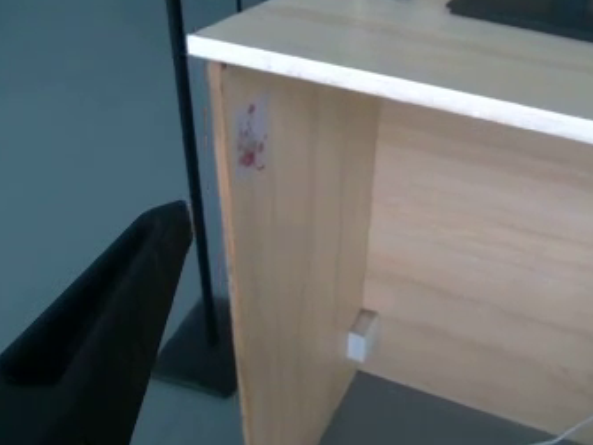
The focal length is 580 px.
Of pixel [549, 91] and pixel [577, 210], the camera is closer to pixel [549, 91].
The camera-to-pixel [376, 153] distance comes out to 100.2 centimeters.
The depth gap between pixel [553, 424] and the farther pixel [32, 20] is 201.4 centimeters.
